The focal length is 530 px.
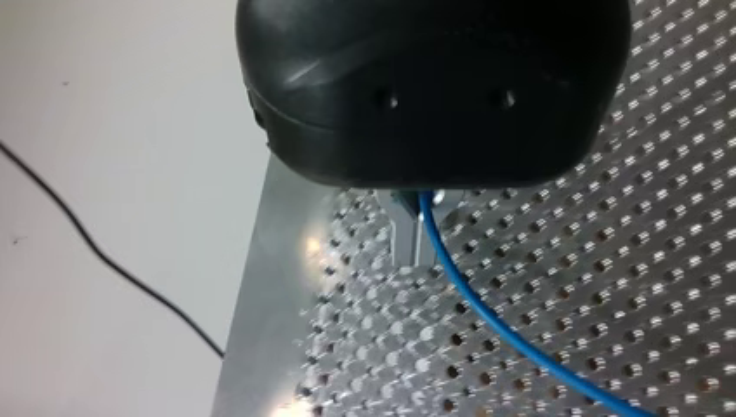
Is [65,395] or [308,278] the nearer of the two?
[308,278]

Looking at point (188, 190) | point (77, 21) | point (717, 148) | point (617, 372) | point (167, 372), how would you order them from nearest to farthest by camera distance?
point (617, 372)
point (717, 148)
point (167, 372)
point (188, 190)
point (77, 21)

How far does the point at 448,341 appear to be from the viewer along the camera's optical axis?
33.3 cm

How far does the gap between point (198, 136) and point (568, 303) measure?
301 millimetres

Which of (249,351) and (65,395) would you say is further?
(65,395)

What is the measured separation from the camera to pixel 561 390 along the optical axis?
1.031 feet

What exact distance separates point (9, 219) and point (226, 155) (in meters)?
0.20

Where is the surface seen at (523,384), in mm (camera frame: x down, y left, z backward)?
(100, -92, -321)

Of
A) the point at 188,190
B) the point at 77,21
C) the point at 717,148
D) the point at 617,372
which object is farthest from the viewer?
the point at 77,21

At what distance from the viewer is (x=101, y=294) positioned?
1.334 feet

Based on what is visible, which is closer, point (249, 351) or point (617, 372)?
point (617, 372)

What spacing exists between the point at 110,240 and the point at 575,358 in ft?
1.14

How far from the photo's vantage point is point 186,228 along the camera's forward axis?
0.41 m

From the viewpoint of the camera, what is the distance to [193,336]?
1.261ft

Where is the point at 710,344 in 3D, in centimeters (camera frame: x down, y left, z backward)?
(7.2, -19.5, -30.5)

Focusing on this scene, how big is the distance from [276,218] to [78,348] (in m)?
0.18

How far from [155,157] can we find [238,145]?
72 mm

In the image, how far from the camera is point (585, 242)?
13.06 inches

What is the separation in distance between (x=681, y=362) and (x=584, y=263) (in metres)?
0.08

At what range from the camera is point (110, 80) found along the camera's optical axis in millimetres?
453

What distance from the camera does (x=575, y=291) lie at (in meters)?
0.33

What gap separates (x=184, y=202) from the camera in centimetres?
41.1

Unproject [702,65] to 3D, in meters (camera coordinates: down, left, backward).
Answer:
(-0.101, -0.216, -0.346)
